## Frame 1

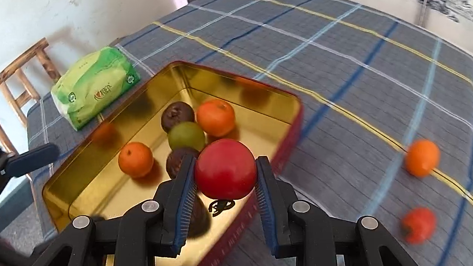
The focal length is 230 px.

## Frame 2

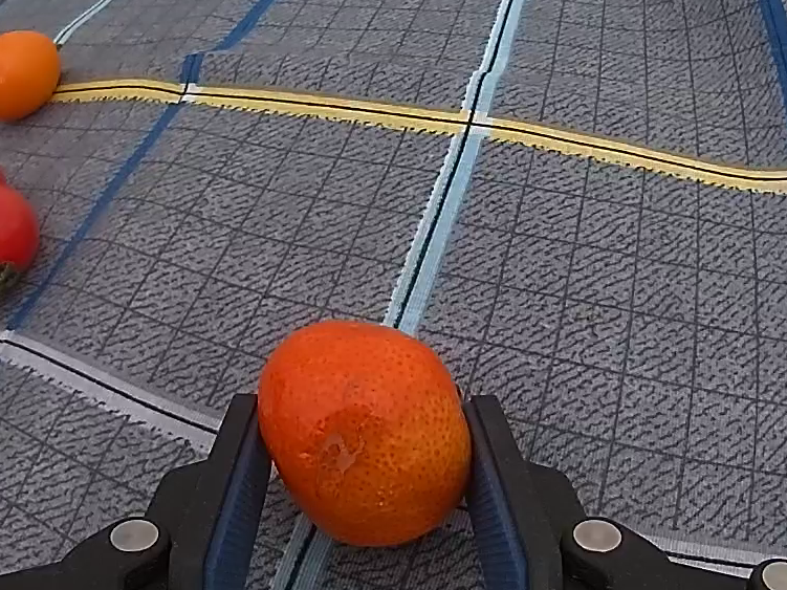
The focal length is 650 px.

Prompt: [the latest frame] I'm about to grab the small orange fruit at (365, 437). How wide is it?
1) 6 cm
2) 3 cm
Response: 2

